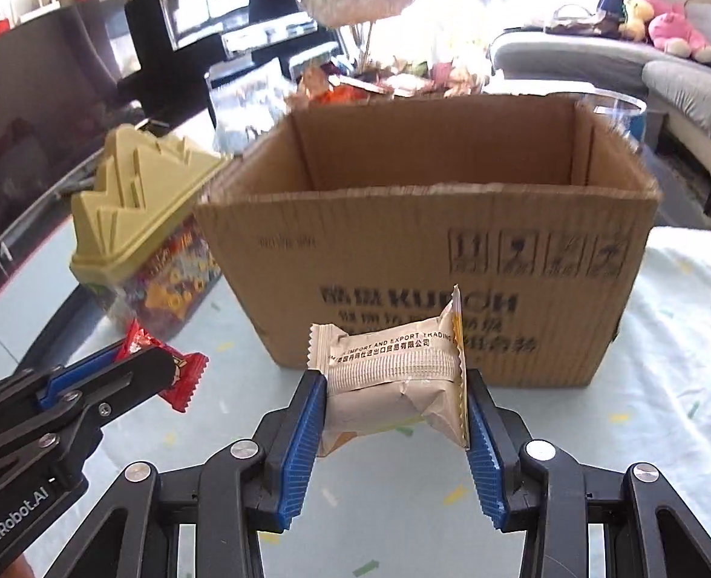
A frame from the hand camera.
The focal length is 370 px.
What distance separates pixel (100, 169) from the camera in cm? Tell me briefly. It's 28.9 cm away.
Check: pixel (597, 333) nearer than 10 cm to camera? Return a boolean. False
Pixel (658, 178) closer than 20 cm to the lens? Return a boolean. False
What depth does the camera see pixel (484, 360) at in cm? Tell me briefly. It's roughly 20.9 cm from the lens.
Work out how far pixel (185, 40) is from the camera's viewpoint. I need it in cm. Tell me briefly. Looks like 136.9 cm.
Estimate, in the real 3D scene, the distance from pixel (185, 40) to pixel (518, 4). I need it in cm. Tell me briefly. About 336.7 cm, straight-line.
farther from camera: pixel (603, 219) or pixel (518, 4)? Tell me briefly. It would be pixel (518, 4).
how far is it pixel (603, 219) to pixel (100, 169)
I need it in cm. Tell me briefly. I get 39.7 cm.
